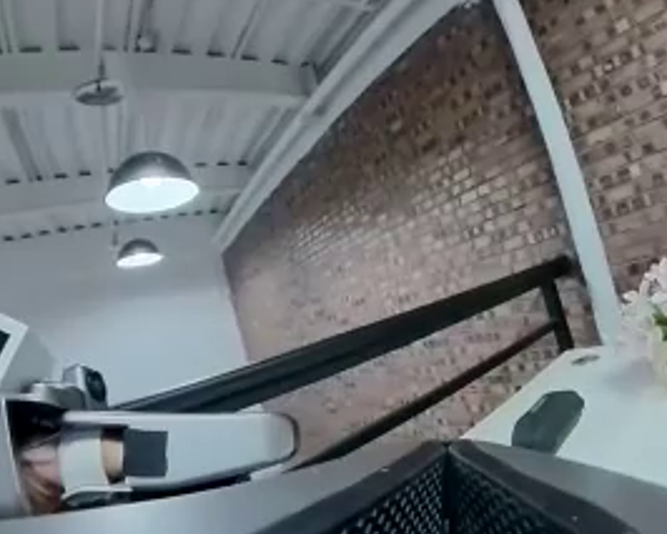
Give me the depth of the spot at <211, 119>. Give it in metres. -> 3.411 m
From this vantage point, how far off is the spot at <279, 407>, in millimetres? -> 4959 mm
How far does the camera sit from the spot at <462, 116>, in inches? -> 67.6 in
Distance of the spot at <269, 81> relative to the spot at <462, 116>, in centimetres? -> 162.3 cm
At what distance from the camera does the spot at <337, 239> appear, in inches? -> 115.6 in
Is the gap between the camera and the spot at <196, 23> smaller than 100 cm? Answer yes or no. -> no
